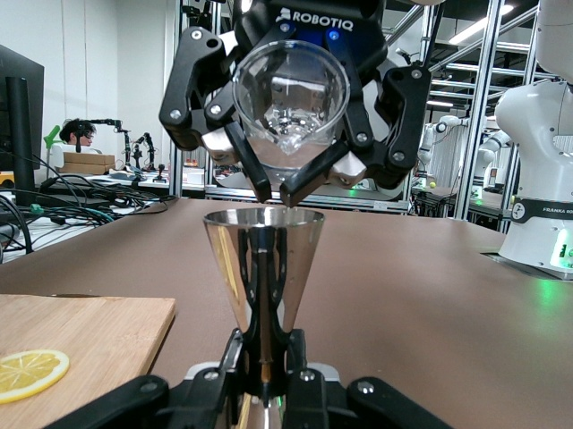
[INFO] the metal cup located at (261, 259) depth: 0.117 meters.
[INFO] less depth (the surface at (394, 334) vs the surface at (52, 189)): The surface at (394, 334).
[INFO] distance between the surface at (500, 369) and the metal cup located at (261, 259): 0.351 meters.
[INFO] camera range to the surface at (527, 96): 0.734 meters.
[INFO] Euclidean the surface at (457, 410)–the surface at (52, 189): 1.179 meters.
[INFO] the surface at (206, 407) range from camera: 0.095 meters.
